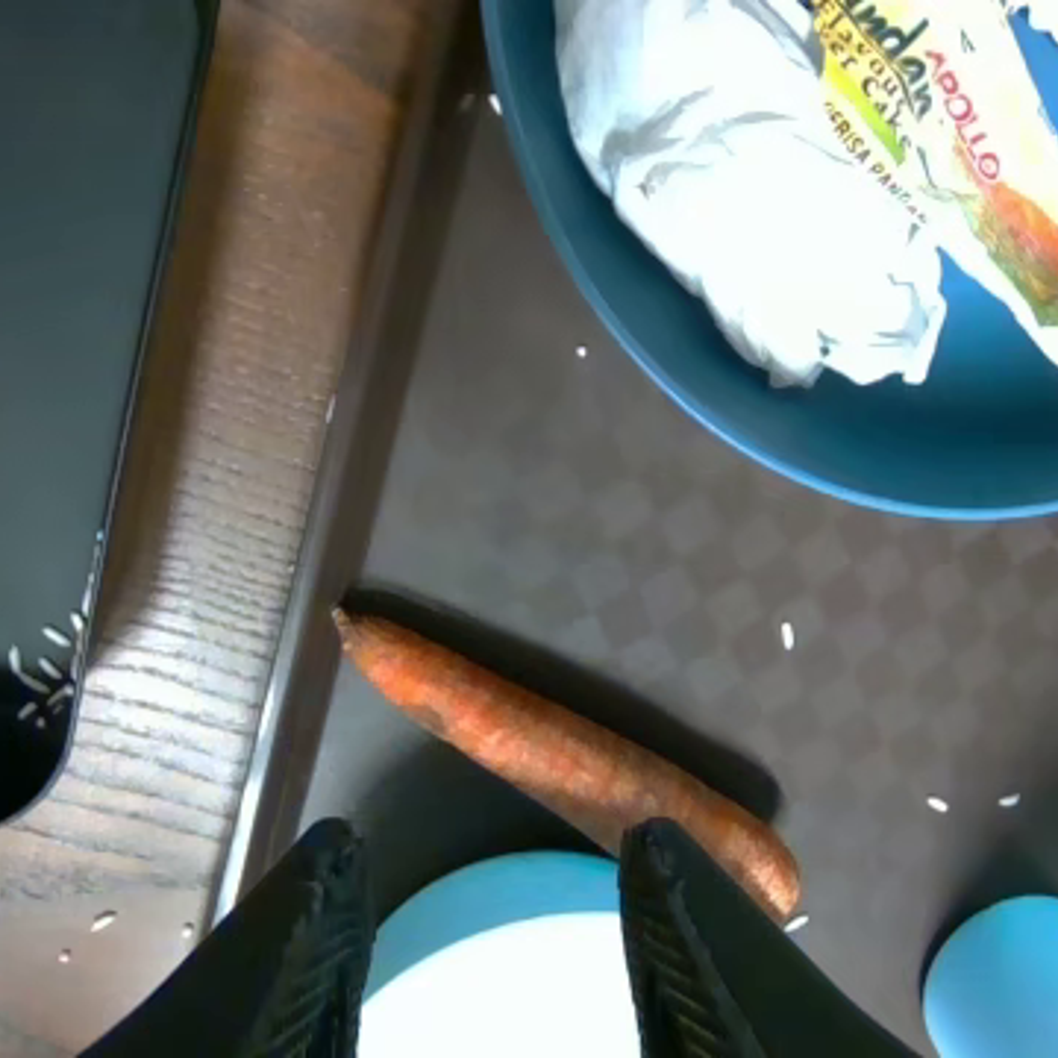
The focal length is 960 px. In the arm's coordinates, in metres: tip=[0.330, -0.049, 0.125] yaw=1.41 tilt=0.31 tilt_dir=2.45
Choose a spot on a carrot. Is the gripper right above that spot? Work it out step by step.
Carrot: pixel (568, 753)
Going straight down, the gripper lands at: (393, 567)
Gap right in the image ≈ 0.038 m
Gap up in the image ≈ -0.040 m
Image right, in the arm's axes = (cos(yaw), sin(yaw)) = (cos(1.41), sin(1.41)) = (0.160, 0.987)
Image up, in the arm's axes = (-sin(yaw), cos(yaw)) = (-0.987, 0.160)
Move = gap right * image right + gap up * image up = 0.038 * (0.160, 0.987) + (-0.040) * (-0.987, 0.160) = (0.046, 0.031) m
New position = tip + move = (0.330, -0.049) + (0.046, 0.031) = (0.376, -0.018) m
Length of the move = sqrt(0.046^2 + 0.031^2) = 0.055 m
Lined up (within 0.02 m)? 0.055 >= 0.02, so no
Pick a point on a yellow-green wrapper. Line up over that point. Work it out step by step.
Yellow-green wrapper: pixel (1009, 207)
Going straight down, the gripper lands at: (393, 567)
Gap right in the image ≈ 0.135 m
Gap up in the image ≈ 0.082 m
Image right, in the arm's axes = (cos(yaw), sin(yaw)) = (cos(1.41), sin(1.41)) = (0.160, 0.987)
Image up, in the arm's axes = (-sin(yaw), cos(yaw)) = (-0.987, 0.160)
Move = gap right * image right + gap up * image up = 0.135 * (0.160, 0.987) + 0.082 * (-0.987, 0.160) = (-0.059, 0.146) m
New position = tip + move = (0.330, -0.049) + (-0.059, 0.146) = (0.271, 0.097) m
Length of the move = sqrt((-0.059)^2 + 0.146^2) = 0.157 m
Lined up before moving (within 0.02 m)? 0.157 >= 0.02, so no
